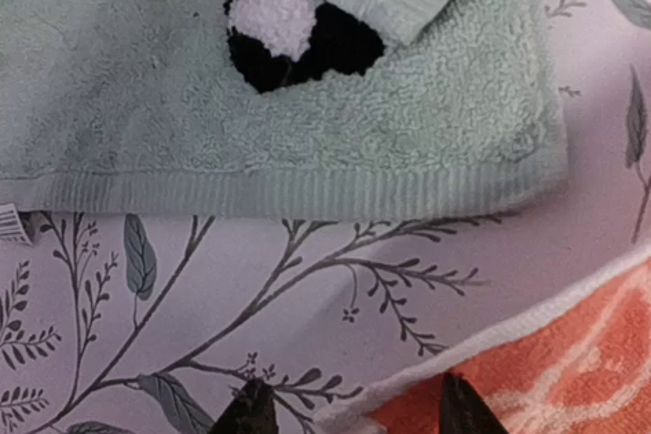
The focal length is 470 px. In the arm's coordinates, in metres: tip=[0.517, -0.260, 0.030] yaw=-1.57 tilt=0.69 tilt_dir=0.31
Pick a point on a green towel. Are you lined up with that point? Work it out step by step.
Green towel: pixel (79, 17)
Where the gripper would land if lowered vertically: (380, 372)
Error right in the image ≈ -0.118 m
Error up in the image ≈ 0.121 m
Image right, in the arm's axes = (cos(yaw), sin(yaw)) = (cos(-1.57), sin(-1.57)) = (0.001, -1.000)
Image up, in the arm's axes = (-sin(yaw), cos(yaw)) = (1.000, 0.001)
Move = error right × image right + error up × image up = -0.118 × (0.001, -1.000) + 0.121 × (1.000, 0.001) = (0.121, 0.118) m
Goal = tip + move = (0.517, -0.260) + (0.121, 0.118) = (0.638, -0.142) m
Distance to move = √(0.121² + 0.118²) = 0.169 m
Lined up (within 0.02 m)? 0.169 ≥ 0.02, so no
